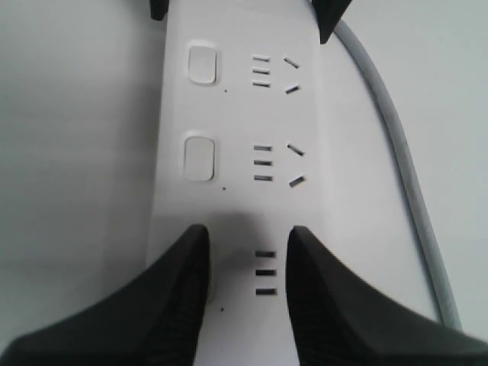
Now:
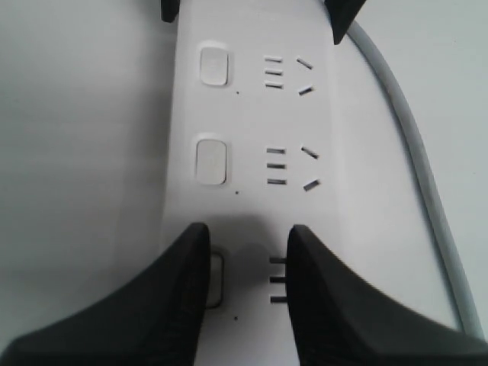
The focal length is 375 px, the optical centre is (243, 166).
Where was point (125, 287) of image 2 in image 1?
on the gripper
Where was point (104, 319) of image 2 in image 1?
on the gripper
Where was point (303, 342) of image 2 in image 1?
on the gripper
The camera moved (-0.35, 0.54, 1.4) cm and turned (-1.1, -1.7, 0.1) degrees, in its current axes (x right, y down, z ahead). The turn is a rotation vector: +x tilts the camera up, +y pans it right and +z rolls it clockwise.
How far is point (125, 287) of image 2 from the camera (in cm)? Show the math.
Match in image 1: it moves with the camera, so can't triangulate
Estimated depth: about 7.9 cm
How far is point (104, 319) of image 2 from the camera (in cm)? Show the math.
Match in image 1: it moves with the camera, so can't triangulate
Estimated depth: about 6.4 cm
